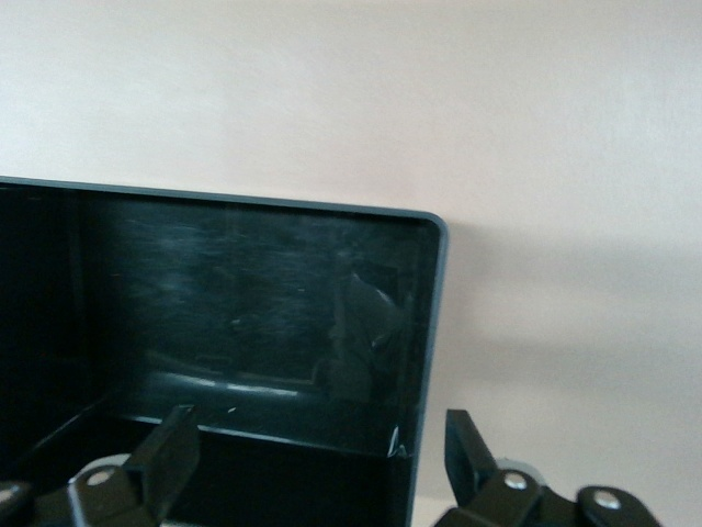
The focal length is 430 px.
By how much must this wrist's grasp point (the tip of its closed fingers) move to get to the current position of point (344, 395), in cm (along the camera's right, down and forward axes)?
(0.3, 5.0, 19.4)

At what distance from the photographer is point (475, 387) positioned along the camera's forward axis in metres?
0.35

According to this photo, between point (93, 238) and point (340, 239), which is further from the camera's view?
point (93, 238)

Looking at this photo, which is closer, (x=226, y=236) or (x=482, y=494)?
(x=482, y=494)

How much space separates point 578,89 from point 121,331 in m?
0.41

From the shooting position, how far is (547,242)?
0.32 m

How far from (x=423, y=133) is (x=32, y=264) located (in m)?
0.32

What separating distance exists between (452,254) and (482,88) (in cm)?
12.2

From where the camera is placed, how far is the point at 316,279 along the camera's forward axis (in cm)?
33.8

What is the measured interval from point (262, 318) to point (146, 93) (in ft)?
0.66

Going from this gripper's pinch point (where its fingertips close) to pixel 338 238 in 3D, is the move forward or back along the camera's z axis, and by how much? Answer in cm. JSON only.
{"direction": "forward", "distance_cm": 16.4}

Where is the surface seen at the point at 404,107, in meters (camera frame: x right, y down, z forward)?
(0.037, -0.116, 0.311)

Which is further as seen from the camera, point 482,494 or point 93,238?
point 93,238

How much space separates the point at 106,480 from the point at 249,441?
29.0 centimetres

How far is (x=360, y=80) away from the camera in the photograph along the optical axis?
311 millimetres

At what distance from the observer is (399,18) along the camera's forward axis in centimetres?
29.9

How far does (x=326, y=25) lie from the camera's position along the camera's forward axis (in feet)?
1.00

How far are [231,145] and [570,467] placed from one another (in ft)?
1.27

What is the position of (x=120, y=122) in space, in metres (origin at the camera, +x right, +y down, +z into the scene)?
(-0.190, -0.116, 0.341)

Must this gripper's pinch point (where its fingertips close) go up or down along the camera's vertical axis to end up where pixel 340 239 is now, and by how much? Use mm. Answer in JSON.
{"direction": "up", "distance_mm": 79}

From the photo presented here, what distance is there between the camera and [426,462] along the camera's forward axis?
0.38m

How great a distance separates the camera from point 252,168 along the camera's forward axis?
1.102 feet

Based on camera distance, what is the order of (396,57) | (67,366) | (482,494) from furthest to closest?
(67,366)
(396,57)
(482,494)

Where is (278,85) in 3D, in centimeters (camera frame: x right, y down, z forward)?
(-5.7, -13.6, 31.9)

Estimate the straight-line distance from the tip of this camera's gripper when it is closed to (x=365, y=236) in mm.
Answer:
181

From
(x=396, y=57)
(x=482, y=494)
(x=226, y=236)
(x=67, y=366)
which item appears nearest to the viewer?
(x=482, y=494)

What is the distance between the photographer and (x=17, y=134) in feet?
1.17
